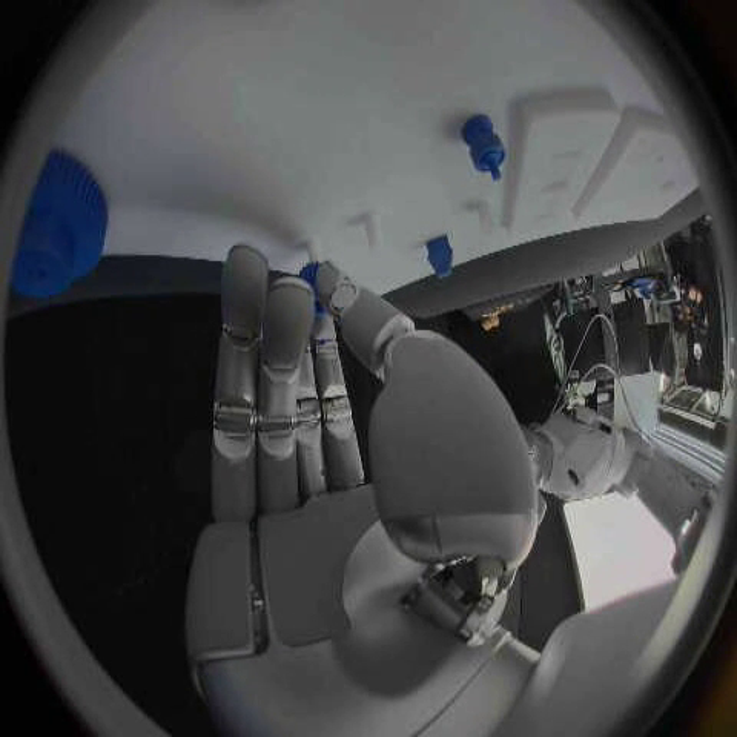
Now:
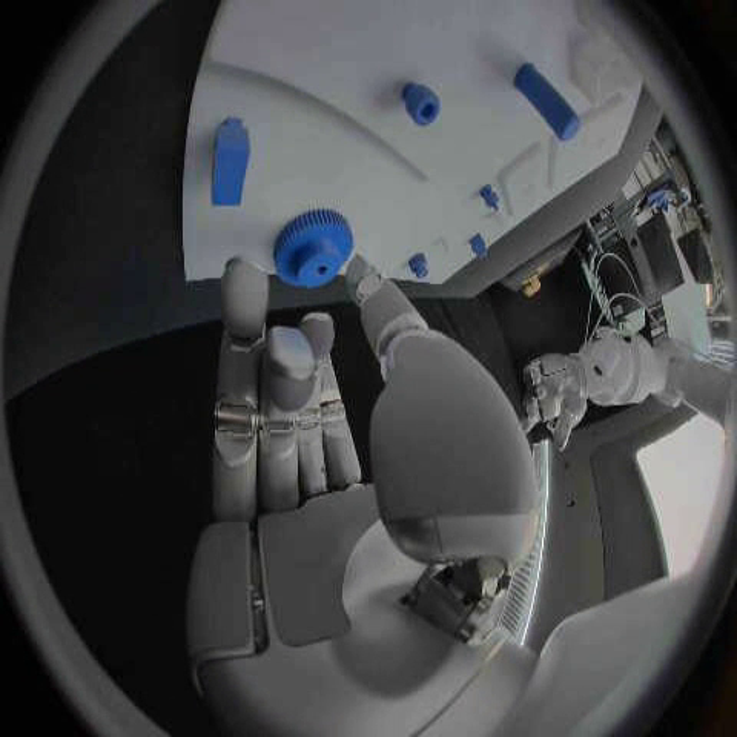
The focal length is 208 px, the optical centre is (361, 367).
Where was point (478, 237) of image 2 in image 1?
[444, 240]
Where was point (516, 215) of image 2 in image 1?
[512, 231]
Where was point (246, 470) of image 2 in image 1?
moved
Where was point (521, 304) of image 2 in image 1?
[481, 336]
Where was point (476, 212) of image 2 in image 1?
[447, 186]
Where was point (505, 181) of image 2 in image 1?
[526, 131]
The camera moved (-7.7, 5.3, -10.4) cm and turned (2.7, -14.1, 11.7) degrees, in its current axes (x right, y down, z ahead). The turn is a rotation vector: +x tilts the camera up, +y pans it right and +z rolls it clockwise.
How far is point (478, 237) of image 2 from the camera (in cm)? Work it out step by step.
Match in image 1: (444, 240)
Lens distortion: too large to triangulate
Depth ~ 23.3 cm
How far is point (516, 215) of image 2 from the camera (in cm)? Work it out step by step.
Match in image 1: (512, 231)
Lens distortion: too large to triangulate
Depth ~ 21.3 cm
